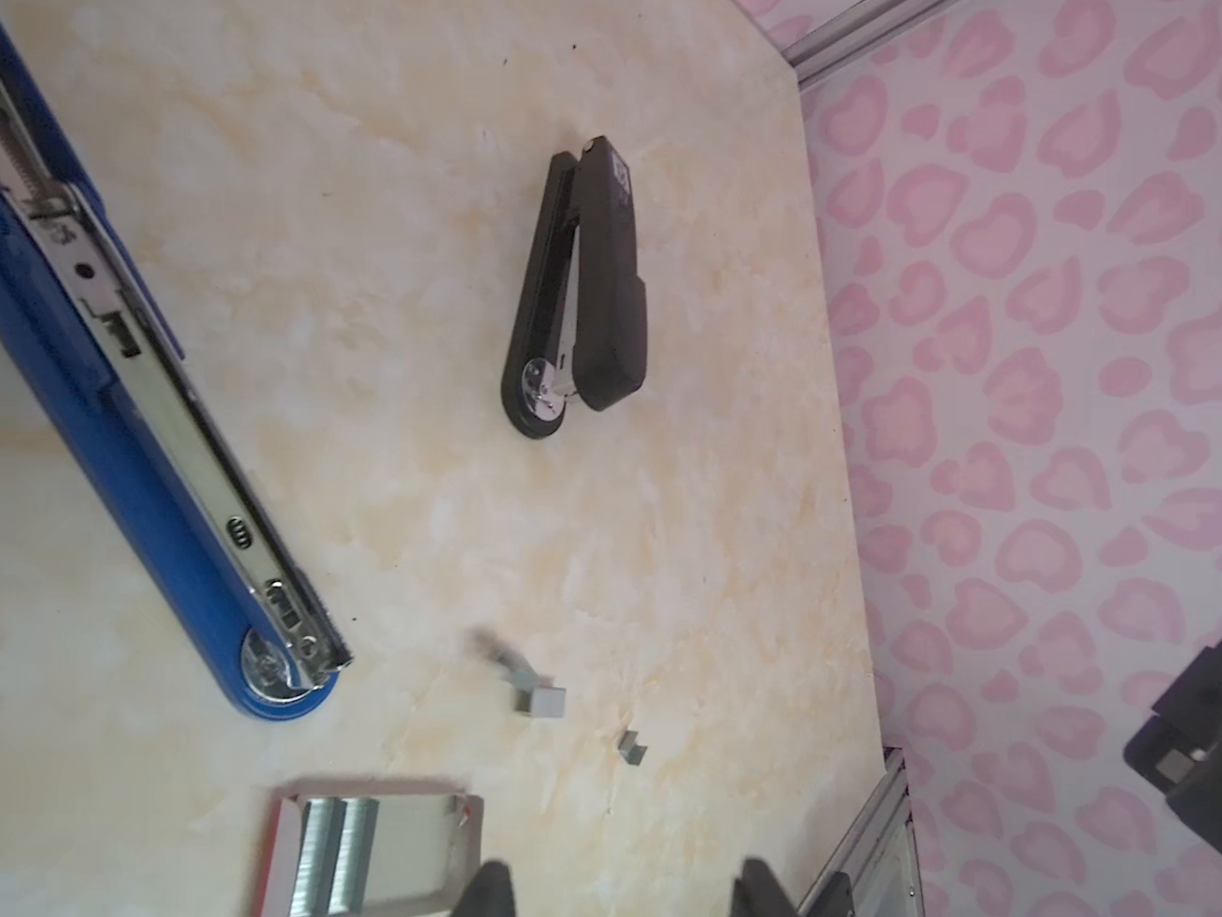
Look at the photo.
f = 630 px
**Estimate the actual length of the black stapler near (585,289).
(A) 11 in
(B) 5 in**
(B) 5 in

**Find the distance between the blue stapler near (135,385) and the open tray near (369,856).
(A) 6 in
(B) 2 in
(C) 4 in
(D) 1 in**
(A) 6 in

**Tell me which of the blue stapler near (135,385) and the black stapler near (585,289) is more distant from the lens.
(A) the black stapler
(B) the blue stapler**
(A) the black stapler

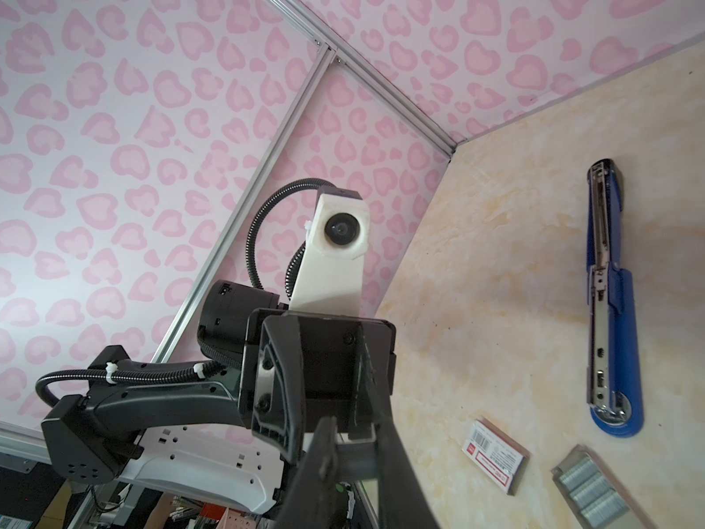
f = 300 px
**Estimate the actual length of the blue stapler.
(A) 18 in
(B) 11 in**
(B) 11 in

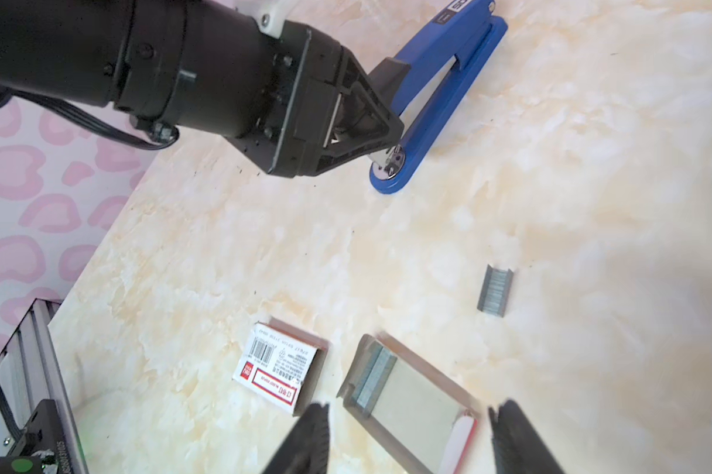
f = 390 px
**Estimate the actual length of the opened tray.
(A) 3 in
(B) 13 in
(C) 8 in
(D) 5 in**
(A) 3 in

